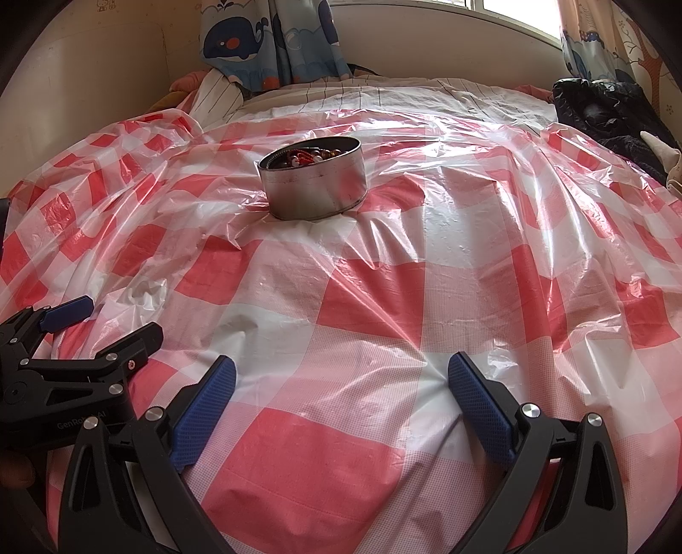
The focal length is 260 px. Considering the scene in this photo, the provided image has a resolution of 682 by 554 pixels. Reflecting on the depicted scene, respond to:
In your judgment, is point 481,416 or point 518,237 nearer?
point 481,416

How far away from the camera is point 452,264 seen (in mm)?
147

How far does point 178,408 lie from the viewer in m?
0.068

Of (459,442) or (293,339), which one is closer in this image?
(459,442)

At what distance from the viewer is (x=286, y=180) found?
0.194 meters

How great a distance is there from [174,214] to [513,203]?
28.2cm

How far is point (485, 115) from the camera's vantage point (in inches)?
19.40

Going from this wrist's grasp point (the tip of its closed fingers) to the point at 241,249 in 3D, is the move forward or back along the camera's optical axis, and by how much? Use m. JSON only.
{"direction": "forward", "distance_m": 0.053}

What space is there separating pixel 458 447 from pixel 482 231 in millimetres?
131

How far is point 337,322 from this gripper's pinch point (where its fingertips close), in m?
0.019

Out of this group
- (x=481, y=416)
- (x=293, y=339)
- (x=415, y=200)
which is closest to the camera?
(x=481, y=416)

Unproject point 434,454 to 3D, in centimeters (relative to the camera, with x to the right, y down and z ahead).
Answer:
(3.5, 6.2, 7.8)

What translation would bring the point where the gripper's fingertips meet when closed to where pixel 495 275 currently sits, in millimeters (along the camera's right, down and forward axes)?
(85, -43, 0)

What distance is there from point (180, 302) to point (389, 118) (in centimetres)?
43.6

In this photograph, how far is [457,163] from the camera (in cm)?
21.4

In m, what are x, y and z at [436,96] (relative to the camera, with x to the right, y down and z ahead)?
(0.278, -0.561, 0.585)

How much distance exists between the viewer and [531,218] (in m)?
0.159

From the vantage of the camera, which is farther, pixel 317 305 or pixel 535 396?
pixel 317 305

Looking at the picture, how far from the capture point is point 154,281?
164 millimetres

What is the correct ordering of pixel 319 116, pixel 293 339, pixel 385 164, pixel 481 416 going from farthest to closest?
1. pixel 319 116
2. pixel 385 164
3. pixel 293 339
4. pixel 481 416

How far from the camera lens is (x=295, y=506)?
6.7 centimetres

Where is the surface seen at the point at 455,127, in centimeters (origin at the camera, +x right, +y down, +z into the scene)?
(20.0, -28.0, 36.7)

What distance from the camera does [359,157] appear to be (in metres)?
0.207

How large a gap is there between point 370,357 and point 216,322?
0.091 metres

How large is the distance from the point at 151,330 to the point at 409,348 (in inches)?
5.67

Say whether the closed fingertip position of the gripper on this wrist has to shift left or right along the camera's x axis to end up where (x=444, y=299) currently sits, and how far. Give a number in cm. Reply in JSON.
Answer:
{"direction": "right", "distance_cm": 5.4}

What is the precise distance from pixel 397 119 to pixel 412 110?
0.677 ft
